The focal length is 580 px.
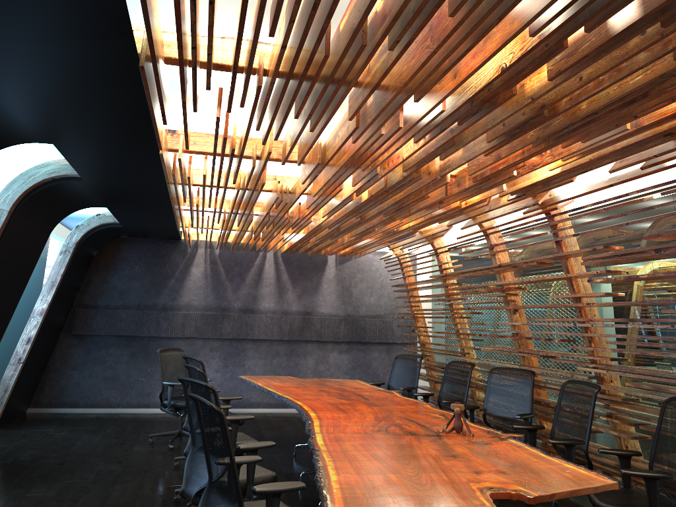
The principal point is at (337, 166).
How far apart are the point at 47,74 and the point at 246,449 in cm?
279

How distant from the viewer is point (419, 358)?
8418 millimetres

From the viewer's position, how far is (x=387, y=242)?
9.65 metres

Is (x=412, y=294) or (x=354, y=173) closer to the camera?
(x=354, y=173)

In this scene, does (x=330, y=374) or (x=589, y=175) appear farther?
(x=330, y=374)

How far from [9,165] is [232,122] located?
396 centimetres

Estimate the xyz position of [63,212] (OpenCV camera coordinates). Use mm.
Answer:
(-3493, 589, 7373)

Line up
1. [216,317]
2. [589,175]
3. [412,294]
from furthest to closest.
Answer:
[216,317], [412,294], [589,175]

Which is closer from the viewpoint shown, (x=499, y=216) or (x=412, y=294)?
(x=499, y=216)

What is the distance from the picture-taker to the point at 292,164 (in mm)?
7314

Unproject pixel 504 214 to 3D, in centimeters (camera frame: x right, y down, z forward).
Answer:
(178, 51, 619)

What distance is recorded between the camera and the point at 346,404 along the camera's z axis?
20.2ft

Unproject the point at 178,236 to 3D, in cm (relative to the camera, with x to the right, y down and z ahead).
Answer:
(-288, 126, 1045)

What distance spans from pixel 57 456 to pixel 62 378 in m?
3.46

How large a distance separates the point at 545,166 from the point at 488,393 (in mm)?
2924

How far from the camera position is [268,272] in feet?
37.0

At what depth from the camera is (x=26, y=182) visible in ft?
19.9

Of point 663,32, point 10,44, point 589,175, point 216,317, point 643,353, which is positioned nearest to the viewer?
point 663,32

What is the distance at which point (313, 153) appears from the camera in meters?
4.97

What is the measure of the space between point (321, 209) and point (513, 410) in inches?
123

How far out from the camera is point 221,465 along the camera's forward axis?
3.28 m

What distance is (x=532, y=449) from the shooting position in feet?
13.8

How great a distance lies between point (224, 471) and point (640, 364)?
4.85 meters
